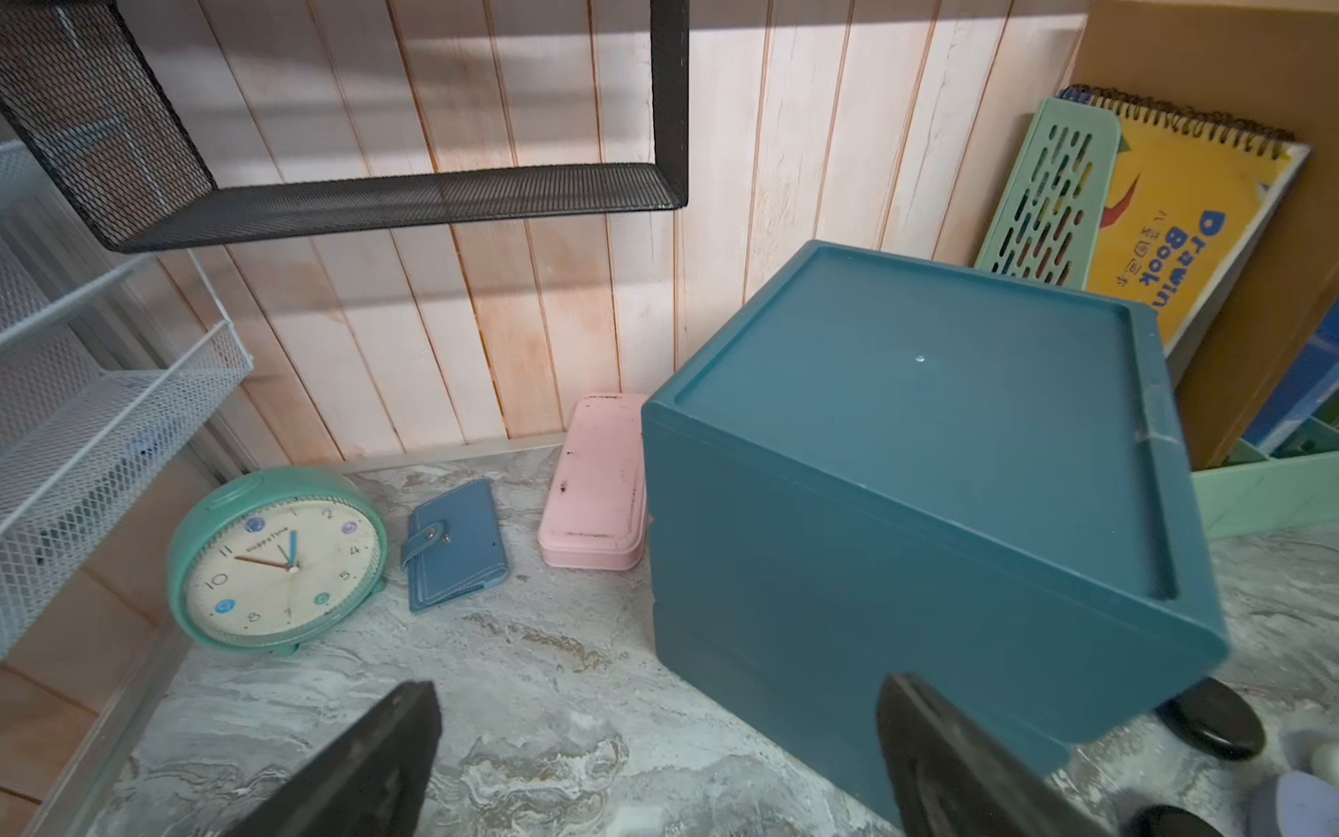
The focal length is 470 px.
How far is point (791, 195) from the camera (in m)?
0.45
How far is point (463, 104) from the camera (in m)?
0.37
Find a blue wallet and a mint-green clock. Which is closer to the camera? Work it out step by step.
Blue wallet: at (453, 556), depth ≈ 39.4 cm
Mint-green clock: at (276, 553), depth ≈ 32.6 cm
Comparison: 32.6 < 39.4
Closer to the camera: mint-green clock
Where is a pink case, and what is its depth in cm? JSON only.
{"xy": [593, 527], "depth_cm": 39.3}
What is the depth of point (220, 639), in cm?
31.4
